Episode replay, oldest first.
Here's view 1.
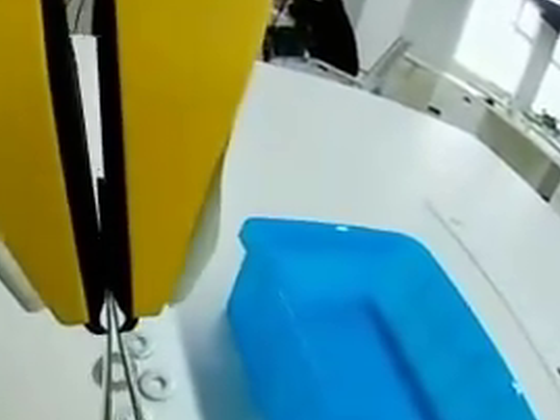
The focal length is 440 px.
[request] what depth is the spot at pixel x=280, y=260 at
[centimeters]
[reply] 22
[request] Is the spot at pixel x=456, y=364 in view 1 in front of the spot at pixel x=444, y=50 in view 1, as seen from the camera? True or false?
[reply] True.
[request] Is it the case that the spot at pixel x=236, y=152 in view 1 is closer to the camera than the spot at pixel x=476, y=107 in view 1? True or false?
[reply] True.
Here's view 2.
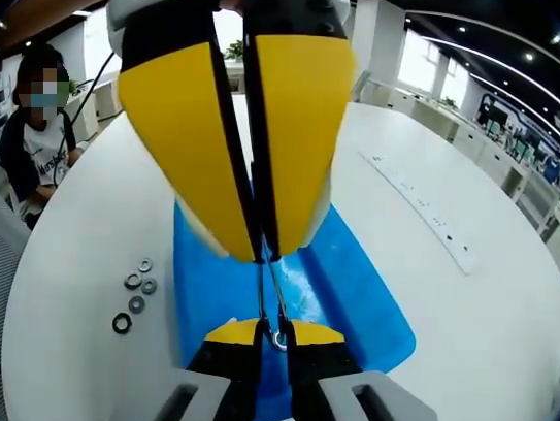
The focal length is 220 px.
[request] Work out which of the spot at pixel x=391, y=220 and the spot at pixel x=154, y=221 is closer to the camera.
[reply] spot at pixel x=154, y=221
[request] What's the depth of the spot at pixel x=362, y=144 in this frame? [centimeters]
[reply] 42
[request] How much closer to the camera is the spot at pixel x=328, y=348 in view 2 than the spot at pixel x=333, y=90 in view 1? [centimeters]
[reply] 72
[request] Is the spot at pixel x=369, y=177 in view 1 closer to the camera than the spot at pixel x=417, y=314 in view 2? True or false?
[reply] False.
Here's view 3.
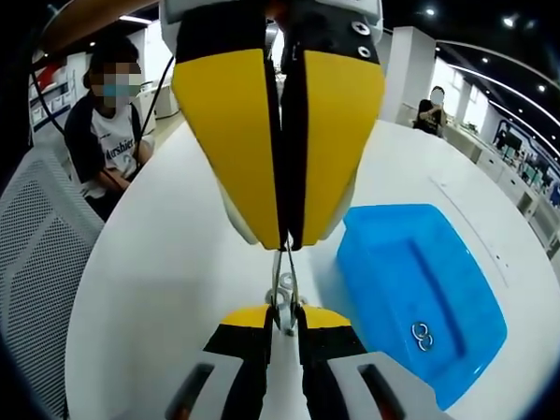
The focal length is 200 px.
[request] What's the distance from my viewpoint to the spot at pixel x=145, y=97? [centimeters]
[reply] 229
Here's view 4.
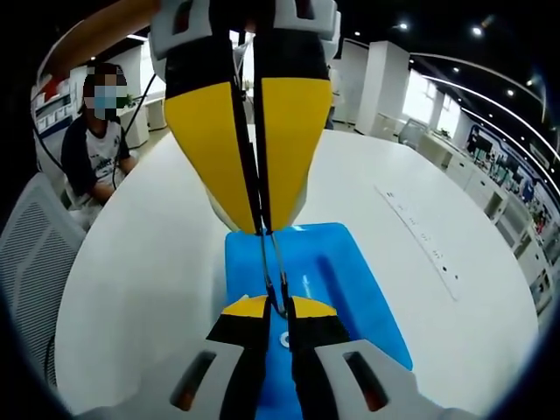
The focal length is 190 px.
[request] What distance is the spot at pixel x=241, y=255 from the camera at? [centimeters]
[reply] 18
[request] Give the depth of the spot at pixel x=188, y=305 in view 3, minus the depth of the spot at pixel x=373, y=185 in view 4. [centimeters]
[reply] -25
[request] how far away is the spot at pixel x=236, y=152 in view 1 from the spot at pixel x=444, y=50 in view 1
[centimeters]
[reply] 449
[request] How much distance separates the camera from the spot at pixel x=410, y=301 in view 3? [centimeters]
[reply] 14
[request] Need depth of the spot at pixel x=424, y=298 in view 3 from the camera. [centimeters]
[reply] 14
